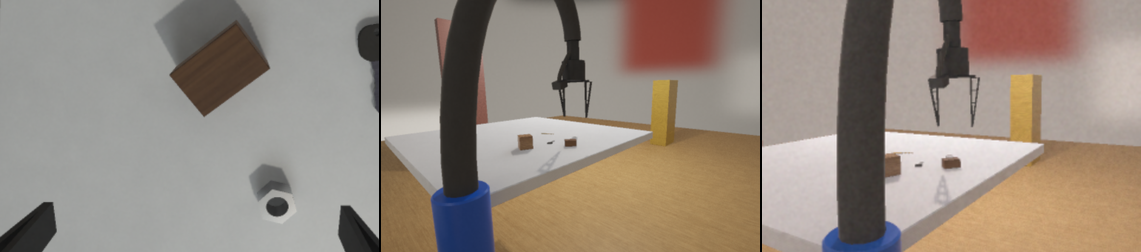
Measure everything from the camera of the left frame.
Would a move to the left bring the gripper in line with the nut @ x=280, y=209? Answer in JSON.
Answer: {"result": false}
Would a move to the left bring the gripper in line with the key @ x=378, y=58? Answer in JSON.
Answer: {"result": false}
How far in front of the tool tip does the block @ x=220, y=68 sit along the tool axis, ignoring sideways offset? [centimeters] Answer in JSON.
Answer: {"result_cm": 7.2}
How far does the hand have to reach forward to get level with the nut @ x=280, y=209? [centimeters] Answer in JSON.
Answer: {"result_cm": 8.8}
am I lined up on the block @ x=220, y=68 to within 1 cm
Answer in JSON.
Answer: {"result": false}
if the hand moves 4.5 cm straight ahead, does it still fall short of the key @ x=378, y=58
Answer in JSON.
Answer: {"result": true}
